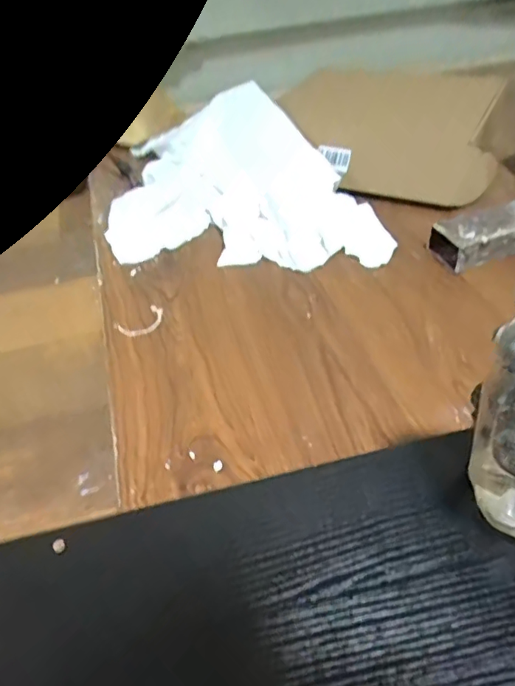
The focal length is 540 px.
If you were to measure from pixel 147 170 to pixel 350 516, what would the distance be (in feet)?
2.372

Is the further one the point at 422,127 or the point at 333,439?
the point at 422,127

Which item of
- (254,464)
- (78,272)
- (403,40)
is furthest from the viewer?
(403,40)

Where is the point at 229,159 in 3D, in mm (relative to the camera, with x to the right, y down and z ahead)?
(-45, -293, 859)

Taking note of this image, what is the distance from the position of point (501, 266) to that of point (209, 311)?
345 mm

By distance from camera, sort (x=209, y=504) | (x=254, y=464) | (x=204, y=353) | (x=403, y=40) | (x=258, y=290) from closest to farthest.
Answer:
(x=209, y=504), (x=254, y=464), (x=204, y=353), (x=258, y=290), (x=403, y=40)

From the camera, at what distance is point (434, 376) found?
1.700 ft

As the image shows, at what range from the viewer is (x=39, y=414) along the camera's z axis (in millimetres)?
526

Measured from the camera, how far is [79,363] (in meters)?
0.571

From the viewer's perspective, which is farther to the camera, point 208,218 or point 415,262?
point 208,218

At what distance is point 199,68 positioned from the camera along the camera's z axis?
4.009 ft

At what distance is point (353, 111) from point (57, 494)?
0.764 meters

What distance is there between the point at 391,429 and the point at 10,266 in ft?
1.777

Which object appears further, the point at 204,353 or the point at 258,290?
the point at 258,290

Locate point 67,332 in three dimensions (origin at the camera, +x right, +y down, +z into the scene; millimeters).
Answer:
(-216, -12, 613)

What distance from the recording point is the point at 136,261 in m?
0.713

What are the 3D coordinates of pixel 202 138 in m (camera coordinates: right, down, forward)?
(-0.092, -0.343, 0.901)

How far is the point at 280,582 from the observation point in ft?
1.073

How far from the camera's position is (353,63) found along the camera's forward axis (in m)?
1.468

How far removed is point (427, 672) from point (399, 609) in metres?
0.034

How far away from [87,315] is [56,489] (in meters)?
0.235

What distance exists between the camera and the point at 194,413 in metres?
0.504

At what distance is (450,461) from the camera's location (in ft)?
1.226
